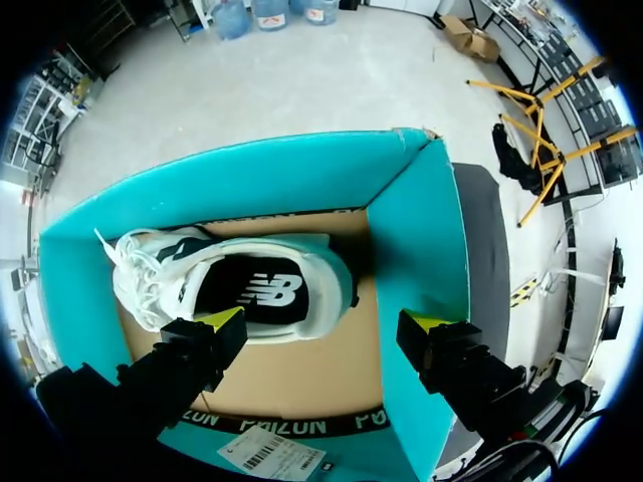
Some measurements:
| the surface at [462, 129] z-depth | 25.3 centimeters. |
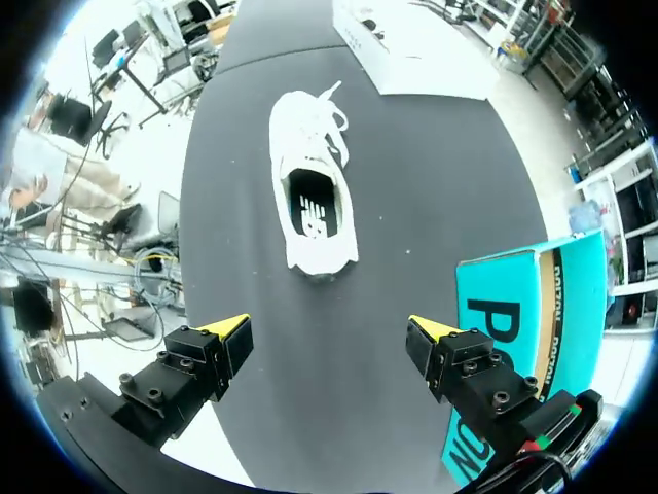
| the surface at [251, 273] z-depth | 29.1 centimeters. |
